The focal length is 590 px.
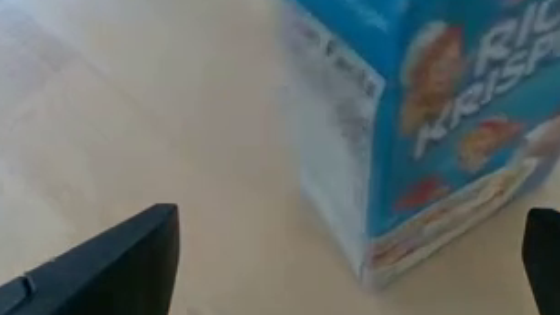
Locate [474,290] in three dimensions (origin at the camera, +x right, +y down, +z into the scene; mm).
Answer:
(57, 38, 173)

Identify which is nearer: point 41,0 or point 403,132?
point 403,132

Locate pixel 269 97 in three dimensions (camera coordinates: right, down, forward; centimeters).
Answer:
(-0.4, -2.2, 21.5)

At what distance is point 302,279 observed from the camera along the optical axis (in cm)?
18.0

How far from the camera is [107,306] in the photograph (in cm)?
7.8

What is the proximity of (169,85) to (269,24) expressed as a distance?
0.047 m

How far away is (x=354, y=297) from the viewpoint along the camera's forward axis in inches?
6.91

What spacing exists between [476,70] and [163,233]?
58 millimetres

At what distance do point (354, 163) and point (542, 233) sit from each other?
38 mm

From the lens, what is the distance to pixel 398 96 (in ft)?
0.300

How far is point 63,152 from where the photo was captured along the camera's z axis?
21.2 cm

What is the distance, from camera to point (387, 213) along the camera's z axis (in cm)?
12.8

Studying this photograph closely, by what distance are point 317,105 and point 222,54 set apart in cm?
11.4

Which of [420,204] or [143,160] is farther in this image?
[143,160]

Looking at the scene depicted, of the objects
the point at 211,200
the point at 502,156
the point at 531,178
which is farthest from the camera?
the point at 211,200

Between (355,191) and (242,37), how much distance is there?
120 mm

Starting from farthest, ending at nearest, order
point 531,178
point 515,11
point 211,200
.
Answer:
point 211,200 > point 531,178 > point 515,11

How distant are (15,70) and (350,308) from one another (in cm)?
16.0

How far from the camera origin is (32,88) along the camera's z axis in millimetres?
229

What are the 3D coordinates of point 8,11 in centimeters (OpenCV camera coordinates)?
(-11.6, -6.2, 25.3)

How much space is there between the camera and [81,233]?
0.195 metres

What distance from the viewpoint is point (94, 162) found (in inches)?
8.23

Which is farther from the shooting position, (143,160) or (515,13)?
(143,160)
